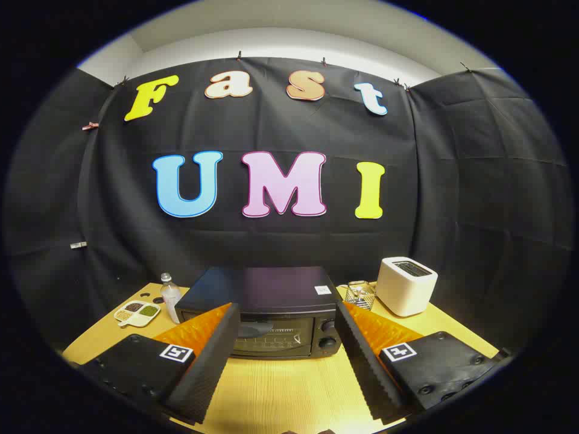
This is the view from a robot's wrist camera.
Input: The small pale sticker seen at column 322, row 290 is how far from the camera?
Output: 14.8 inches
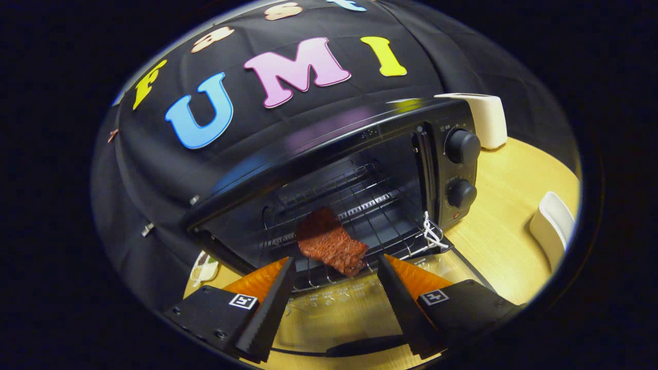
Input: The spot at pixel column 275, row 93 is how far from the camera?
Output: 19.5 inches
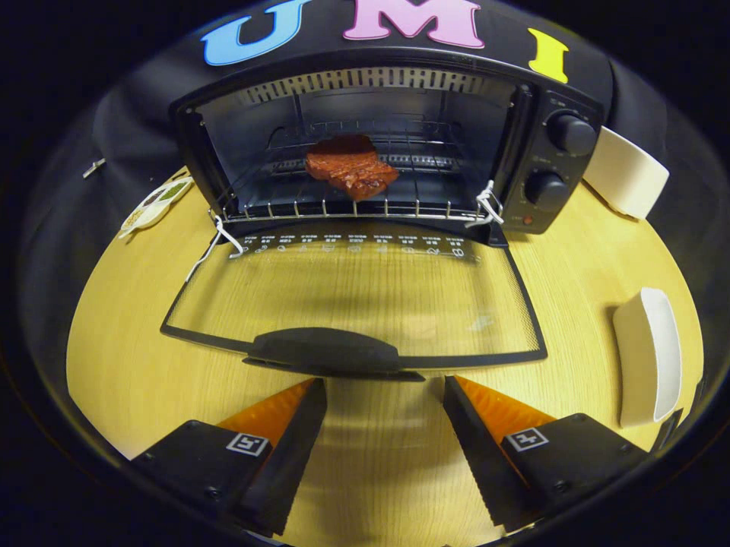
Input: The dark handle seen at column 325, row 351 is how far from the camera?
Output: 6.0 inches
